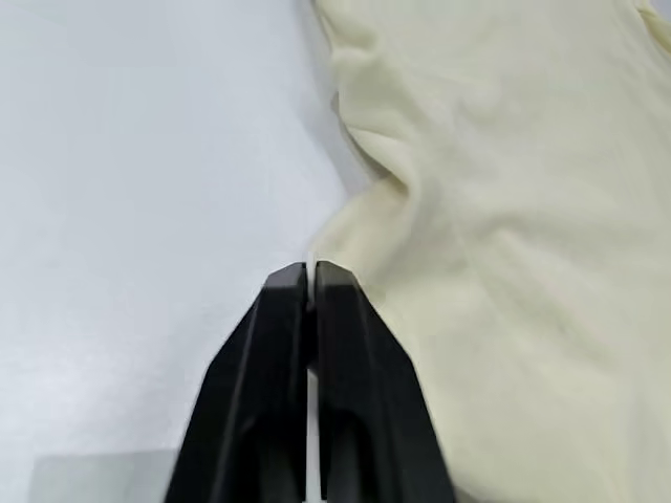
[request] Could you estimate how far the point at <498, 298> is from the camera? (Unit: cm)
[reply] Approximately 12.2 centimetres
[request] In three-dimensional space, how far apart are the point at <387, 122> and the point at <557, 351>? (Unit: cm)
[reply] Approximately 11.3 centimetres
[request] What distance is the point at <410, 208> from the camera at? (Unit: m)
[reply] Approximately 0.111 metres
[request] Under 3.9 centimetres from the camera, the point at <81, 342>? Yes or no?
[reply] No
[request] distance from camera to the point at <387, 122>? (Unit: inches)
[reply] Approximately 5.1 inches
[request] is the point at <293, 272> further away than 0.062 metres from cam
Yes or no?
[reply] Yes
